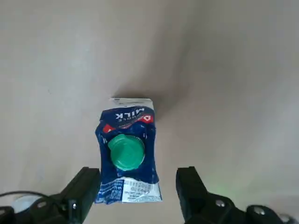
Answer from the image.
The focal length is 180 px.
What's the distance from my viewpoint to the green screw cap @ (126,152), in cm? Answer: About 16.8cm from the camera.
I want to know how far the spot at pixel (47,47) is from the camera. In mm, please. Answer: Maybe 307mm.
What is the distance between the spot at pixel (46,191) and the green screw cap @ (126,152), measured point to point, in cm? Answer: It comes to 33.4cm.
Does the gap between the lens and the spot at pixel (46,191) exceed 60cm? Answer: No
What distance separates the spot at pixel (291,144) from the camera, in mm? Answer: Maybe 409mm.
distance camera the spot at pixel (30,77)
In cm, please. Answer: About 31.9cm from the camera.
